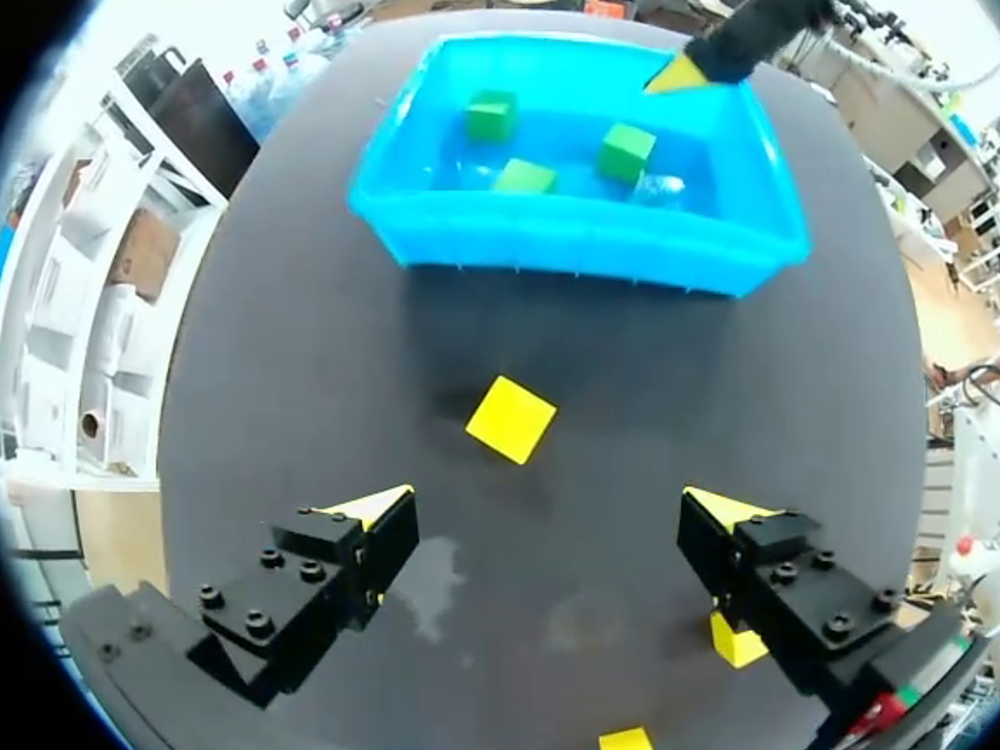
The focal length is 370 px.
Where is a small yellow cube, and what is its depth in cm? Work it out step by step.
Pixel: (510, 418)
Edges: (492, 450), (529, 391)
Size in pixels = √((529 - 492)² + (450 - 391)²) = 70 px
Physical size ≈ 3.2 cm
Depth = focal length · physical size / size in pixels = 370 · 3.2 / 70 = 16.9 cm
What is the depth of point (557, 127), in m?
0.23
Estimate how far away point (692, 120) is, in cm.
22.7
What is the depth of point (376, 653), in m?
0.15
